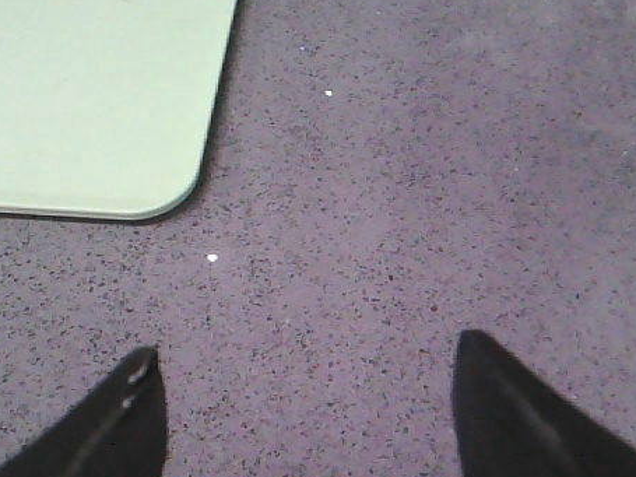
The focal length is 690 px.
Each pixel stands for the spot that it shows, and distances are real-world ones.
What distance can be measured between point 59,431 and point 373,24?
1.438 ft

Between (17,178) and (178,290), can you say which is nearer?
(178,290)

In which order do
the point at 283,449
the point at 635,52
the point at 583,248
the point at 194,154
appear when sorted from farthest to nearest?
the point at 635,52, the point at 194,154, the point at 583,248, the point at 283,449

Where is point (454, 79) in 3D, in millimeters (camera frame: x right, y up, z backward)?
(90, 104, -449)

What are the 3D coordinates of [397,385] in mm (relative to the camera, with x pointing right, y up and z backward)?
(37, -67, -323)

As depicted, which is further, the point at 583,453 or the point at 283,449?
the point at 283,449

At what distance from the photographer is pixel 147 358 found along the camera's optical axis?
0.112 meters

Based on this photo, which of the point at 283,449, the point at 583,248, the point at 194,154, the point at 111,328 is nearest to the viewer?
the point at 283,449

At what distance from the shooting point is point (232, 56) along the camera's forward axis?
45.8 centimetres

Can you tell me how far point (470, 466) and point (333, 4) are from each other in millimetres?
438

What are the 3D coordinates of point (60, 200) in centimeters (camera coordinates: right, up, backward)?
(-14.1, 2.1, -37.5)

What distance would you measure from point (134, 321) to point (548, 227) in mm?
224

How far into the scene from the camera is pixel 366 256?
1.196 feet

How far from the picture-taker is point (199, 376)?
322mm

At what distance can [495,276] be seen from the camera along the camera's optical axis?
359 mm

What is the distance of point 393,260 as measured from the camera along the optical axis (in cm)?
36.4

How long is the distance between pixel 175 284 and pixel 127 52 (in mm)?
189

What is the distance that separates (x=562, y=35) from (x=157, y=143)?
28.8cm

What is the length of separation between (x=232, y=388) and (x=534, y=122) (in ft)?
0.811

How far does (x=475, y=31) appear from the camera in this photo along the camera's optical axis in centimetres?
48.0

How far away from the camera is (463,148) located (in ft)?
1.354

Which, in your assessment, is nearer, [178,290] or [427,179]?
[178,290]

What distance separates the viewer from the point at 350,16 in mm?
488
